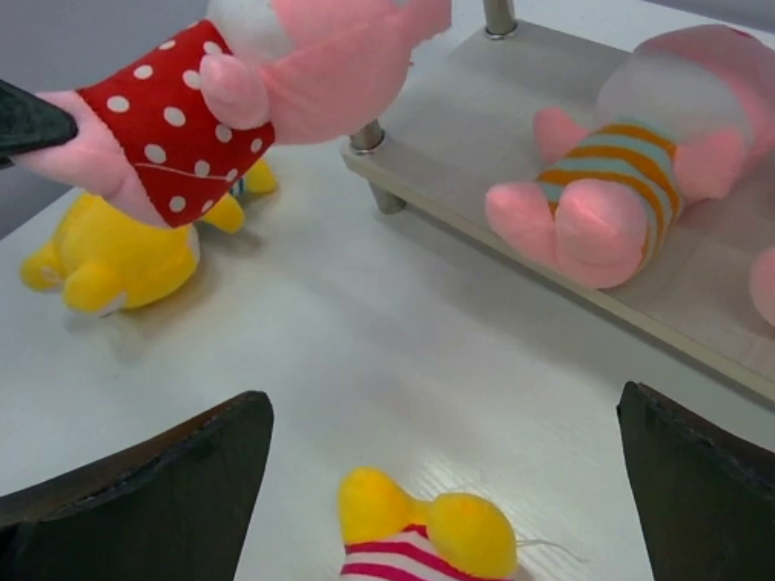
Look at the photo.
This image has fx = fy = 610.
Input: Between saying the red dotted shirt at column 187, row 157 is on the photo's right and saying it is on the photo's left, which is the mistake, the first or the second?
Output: the first
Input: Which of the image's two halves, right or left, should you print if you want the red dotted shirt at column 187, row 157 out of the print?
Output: right
